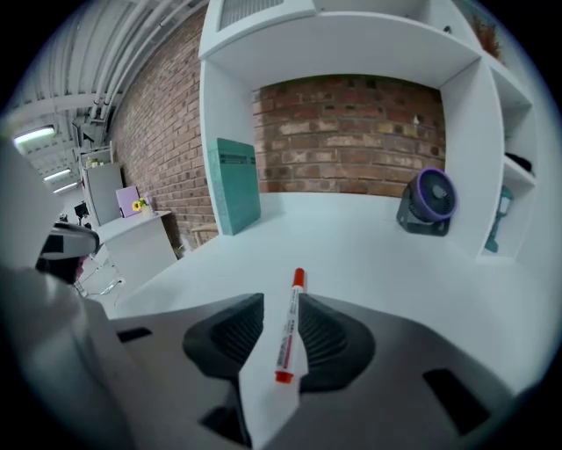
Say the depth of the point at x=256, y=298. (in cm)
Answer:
10.0
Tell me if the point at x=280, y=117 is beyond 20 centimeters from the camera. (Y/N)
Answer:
Y
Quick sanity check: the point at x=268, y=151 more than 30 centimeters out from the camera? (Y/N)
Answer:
Y
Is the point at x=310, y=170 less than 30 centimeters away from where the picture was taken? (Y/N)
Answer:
N
